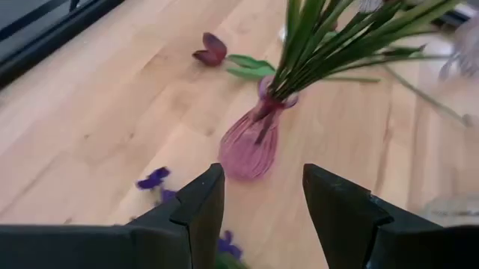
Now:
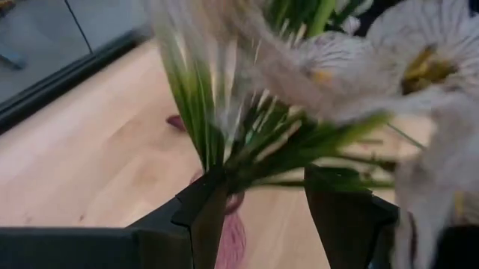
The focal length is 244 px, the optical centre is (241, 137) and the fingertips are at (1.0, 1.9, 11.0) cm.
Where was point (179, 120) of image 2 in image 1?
[206, 54]
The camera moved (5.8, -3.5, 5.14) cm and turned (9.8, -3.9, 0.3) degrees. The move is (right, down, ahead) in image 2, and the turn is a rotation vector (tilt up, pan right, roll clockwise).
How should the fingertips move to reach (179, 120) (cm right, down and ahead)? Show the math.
Match in image 1: (206, 54)
Lens distortion: small
Corrected for the turn = (206, 54) rotated by (-9.8, 3.9, -0.3) degrees = (224, 99)
Shift in x = 224 − 179 = 45 px
Pixels from centre = 224 − 241 = -17 px
Depth = (focal length × move right − pixels from centre × move ahead) ÷ shift = (244 × 5.8 − (-17) × 5.14) ÷ 45 = (1415.2 − (-87.38)) ÷ 45 = 1502.58 ÷ 45 = 33.4 cm
Right of the camera = (x − centre x) × depth ÷ focal length = (179 − 241) × 33.4 ÷ 244 = -8.5 cm
Down from the camera = (y − centre y) × depth ÷ focal length = (120 − 137) × 33.4 ÷ 244 = -2.3 cm
Offset = (right, down, depth) − fingertips = (-8.5, -2.3, 33.4) − (1.0, 1.9, 11.0) = (-9.5, -4.2, 22.4) cm
Between the fingers? no
